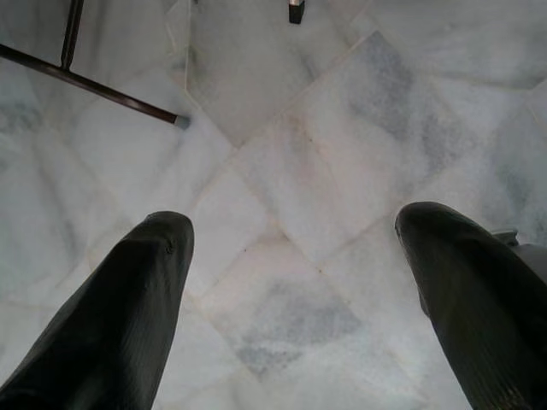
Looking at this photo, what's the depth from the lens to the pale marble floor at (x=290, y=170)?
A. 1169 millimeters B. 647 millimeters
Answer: B
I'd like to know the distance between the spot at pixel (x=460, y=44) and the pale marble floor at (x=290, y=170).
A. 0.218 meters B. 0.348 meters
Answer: B
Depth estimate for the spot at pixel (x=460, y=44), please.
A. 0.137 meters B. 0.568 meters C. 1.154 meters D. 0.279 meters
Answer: B
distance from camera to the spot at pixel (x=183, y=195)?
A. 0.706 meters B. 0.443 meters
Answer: A
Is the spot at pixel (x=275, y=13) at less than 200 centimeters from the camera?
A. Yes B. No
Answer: A
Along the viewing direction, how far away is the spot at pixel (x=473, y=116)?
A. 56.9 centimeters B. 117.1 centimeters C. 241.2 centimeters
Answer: A
